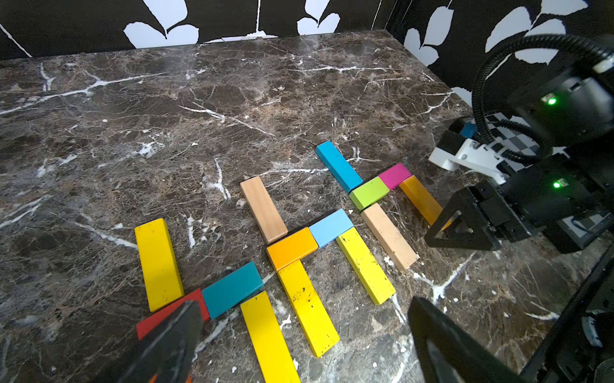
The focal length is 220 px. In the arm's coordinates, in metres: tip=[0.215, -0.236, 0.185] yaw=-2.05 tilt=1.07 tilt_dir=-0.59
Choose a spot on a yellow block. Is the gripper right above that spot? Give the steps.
Yellow block: at (158, 262)
Going straight down, the gripper lands at: (272, 326)
Error right in the image ≈ -0.127 m
Error up in the image ≈ 0.055 m
Image right, in the arm's axes = (cos(yaw), sin(yaw)) = (cos(-2.05), sin(-2.05)) = (-0.461, -0.887)
Image up, in the arm's axes = (-sin(yaw), cos(yaw)) = (0.887, -0.461)
Move = error right · image right + error up · image up = -0.127 · (-0.461, -0.887) + 0.055 · (0.887, -0.461) = (0.107, 0.087) m
Goal = tip + move = (0.215, -0.236) + (0.107, 0.087) = (0.322, -0.149) m
Length of the move = √(0.107² + 0.087²) = 0.138 m
Lined up (within 0.02 m)? 0.138 ≥ 0.02, so no
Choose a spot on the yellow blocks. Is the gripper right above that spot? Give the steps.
Yellow blocks: at (307, 304)
Going straight down, the gripper lands at: (272, 326)
Error right in the image ≈ 0.038 m
Error up in the image ≈ 0.020 m
Image right, in the arm's axes = (cos(yaw), sin(yaw)) = (cos(-2.05), sin(-2.05)) = (-0.461, -0.887)
Image up, in the arm's axes = (-sin(yaw), cos(yaw)) = (0.887, -0.461)
Move = error right · image right + error up · image up = 0.038 · (-0.461, -0.887) + 0.020 · (0.887, -0.461) = (0.000, -0.043) m
Goal = tip + move = (0.215, -0.236) + (0.000, -0.043) = (0.215, -0.279) m
Length of the move = √(0.000² + (-0.043)²) = 0.043 m
Lined up (within 0.02 m)? 0.043 ≥ 0.02, so no
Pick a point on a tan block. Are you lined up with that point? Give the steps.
Tan block: at (263, 212)
Going straight down, the gripper lands at: (272, 326)
Error right in the image ≈ -0.021 m
Error up in the image ≈ 0.121 m
Image right, in the arm's axes = (cos(yaw), sin(yaw)) = (cos(-2.05), sin(-2.05)) = (-0.461, -0.887)
Image up, in the arm's axes = (-sin(yaw), cos(yaw)) = (0.887, -0.461)
Move = error right · image right + error up · image up = -0.021 · (-0.461, -0.887) + 0.121 · (0.887, -0.461) = (0.117, -0.037) m
Goal = tip + move = (0.215, -0.236) + (0.117, -0.037) = (0.332, -0.273) m
Length of the move = √(0.117² + (-0.037)²) = 0.123 m
Lined up (within 0.02 m)? 0.123 ≥ 0.02, so no
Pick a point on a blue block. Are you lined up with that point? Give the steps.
Blue block: at (337, 166)
Going straight down, the gripper lands at: (272, 326)
Error right in the image ≈ 0.090 m
Error up in the image ≈ 0.208 m
Image right, in the arm's axes = (cos(yaw), sin(yaw)) = (cos(-2.05), sin(-2.05)) = (-0.461, -0.887)
Image up, in the arm's axes = (-sin(yaw), cos(yaw)) = (0.887, -0.461)
Move = error right · image right + error up · image up = 0.090 · (-0.461, -0.887) + 0.208 · (0.887, -0.461) = (0.143, -0.176) m
Goal = tip + move = (0.215, -0.236) + (0.143, -0.176) = (0.358, -0.412) m
Length of the move = √(0.143² + (-0.176)²) = 0.227 m
Lined up (within 0.02 m)? 0.227 ≥ 0.02, so no
